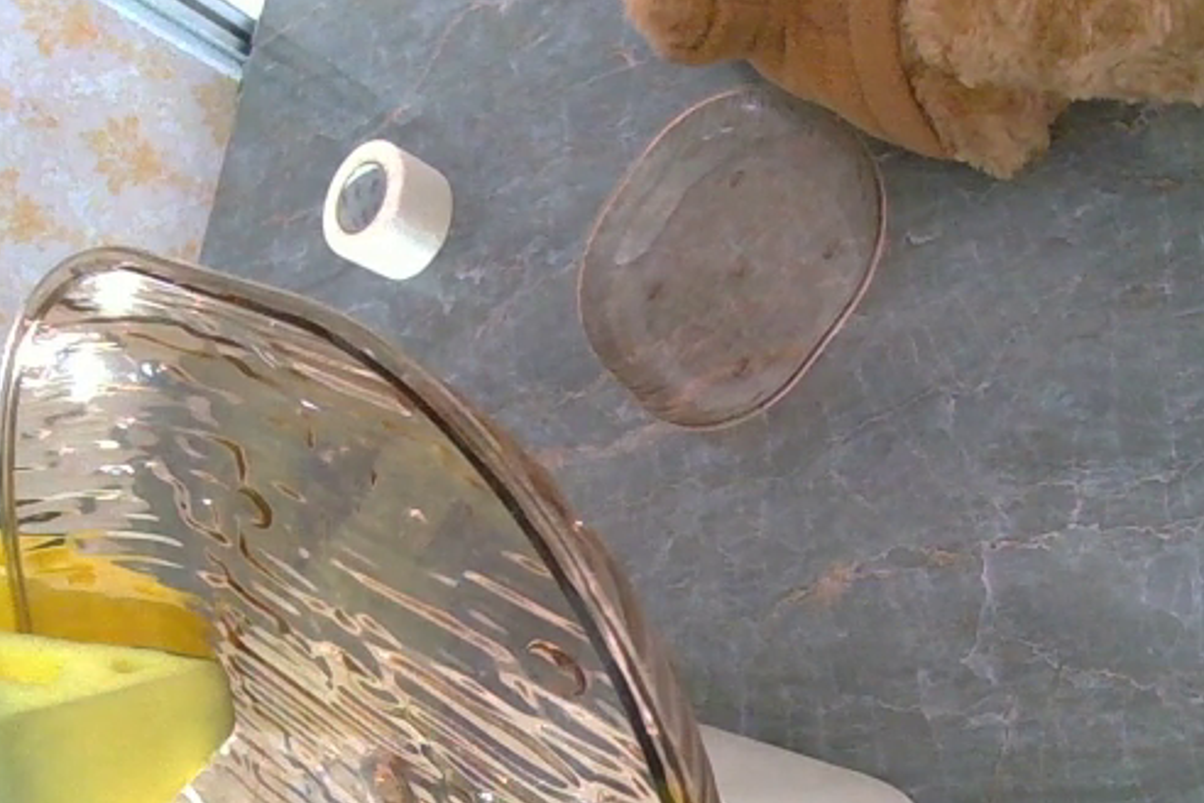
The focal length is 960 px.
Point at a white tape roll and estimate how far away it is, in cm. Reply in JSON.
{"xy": [390, 199], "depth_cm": 50.8}
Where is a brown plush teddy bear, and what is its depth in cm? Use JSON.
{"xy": [950, 45], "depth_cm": 29.4}
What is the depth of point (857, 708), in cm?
36.3
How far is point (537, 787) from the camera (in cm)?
11.8
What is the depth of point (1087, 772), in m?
0.317
